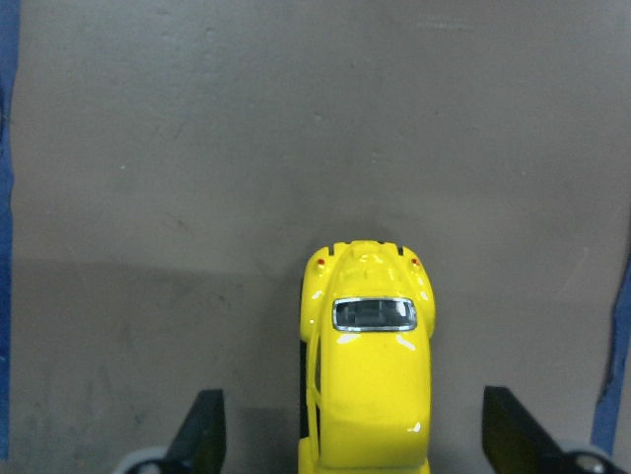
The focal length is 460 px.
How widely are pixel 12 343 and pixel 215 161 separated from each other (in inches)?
4.09

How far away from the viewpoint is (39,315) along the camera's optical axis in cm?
17.2

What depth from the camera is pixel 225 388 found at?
17.7 centimetres

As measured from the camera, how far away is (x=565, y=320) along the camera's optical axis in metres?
0.18

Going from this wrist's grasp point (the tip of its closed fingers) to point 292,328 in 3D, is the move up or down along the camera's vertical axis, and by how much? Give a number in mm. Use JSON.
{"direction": "up", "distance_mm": 24}

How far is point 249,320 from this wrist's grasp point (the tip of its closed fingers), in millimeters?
49

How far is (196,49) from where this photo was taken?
0.544 ft

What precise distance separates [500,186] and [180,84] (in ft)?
0.41

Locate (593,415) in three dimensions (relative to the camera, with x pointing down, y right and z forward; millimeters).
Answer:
(73, 110, 183)

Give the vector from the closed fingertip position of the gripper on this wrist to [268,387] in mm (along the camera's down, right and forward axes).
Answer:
(0, -31, 18)

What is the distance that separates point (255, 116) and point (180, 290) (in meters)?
0.07

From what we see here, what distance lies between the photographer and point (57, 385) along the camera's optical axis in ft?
0.57

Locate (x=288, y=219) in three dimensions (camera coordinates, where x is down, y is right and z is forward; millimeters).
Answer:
(-5, -13, 172)

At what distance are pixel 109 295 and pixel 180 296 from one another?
0.03 meters

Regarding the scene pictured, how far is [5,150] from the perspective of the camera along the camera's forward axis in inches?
6.55

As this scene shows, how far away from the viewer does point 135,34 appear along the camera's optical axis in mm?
164

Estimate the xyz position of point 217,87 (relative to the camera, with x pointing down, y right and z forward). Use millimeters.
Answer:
(-54, -38, 167)

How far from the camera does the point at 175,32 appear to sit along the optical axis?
0.17m

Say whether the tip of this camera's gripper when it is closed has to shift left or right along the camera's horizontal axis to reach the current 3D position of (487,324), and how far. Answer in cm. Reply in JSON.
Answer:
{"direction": "right", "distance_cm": 5.4}

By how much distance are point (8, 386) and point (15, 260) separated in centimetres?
4.9

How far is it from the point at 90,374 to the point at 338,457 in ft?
0.33

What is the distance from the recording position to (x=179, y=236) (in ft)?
0.56
